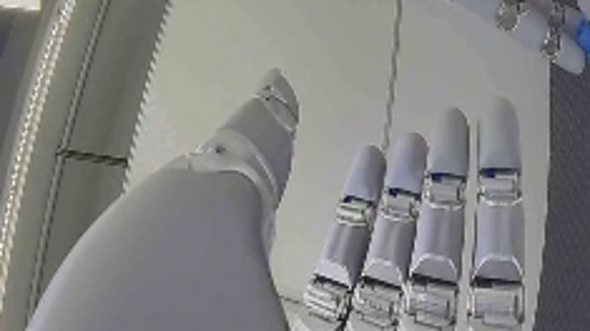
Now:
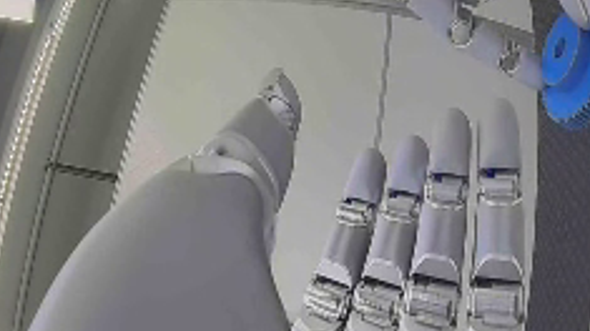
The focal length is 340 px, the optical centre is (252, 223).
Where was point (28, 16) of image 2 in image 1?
[35, 4]
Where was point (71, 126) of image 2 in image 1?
[81, 112]
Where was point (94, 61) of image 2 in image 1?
[102, 46]
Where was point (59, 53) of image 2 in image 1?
[66, 40]
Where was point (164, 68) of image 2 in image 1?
[172, 51]
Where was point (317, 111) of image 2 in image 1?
[327, 91]
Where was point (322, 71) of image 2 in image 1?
[331, 50]
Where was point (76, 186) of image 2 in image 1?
[86, 172]
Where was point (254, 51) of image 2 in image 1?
[263, 31]
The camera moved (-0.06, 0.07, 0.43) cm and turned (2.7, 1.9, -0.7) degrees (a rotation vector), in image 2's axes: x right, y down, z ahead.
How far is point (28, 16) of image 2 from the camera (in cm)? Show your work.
Match in image 1: (35, 4)
Lens distortion: too large to triangulate
Estimated depth ~ 140.1 cm
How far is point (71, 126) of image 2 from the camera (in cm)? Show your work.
Match in image 1: (81, 112)
Lens distortion: too large to triangulate
Estimated depth ~ 162.6 cm
